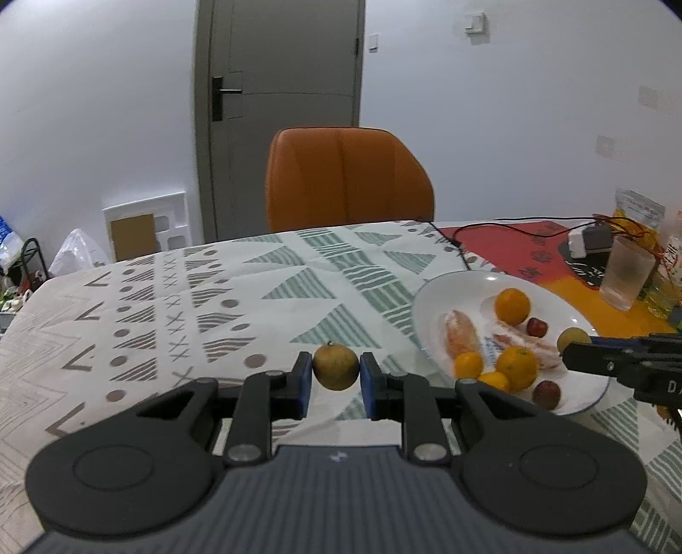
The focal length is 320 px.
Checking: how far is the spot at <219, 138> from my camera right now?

1.383 meters, roughly.

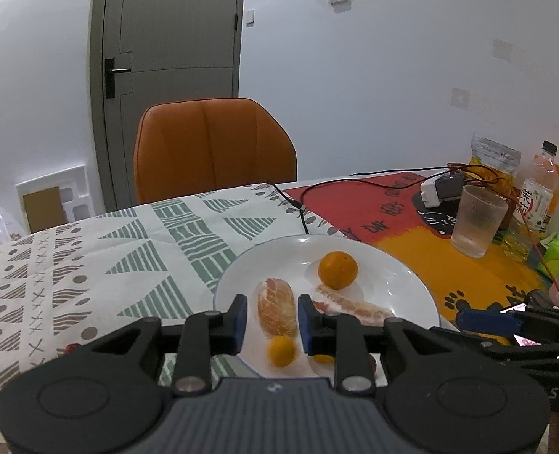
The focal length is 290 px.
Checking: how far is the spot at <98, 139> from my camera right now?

1.282 meters, roughly.

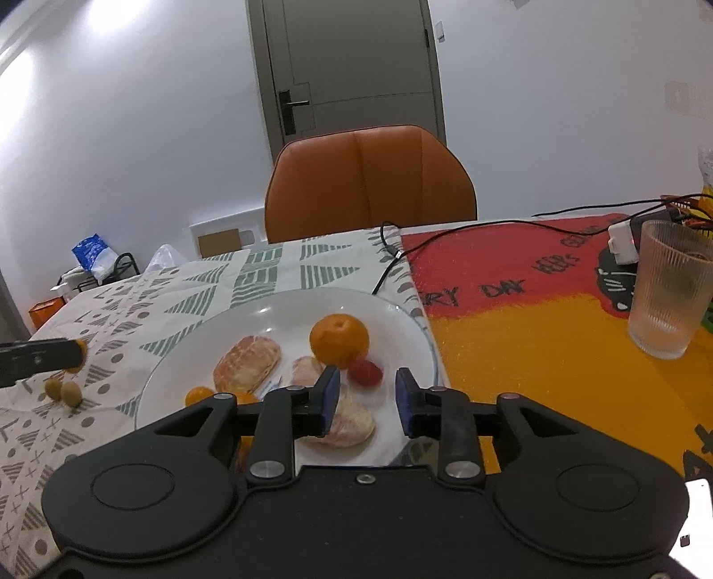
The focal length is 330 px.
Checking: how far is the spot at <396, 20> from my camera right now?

1.247 meters, roughly.

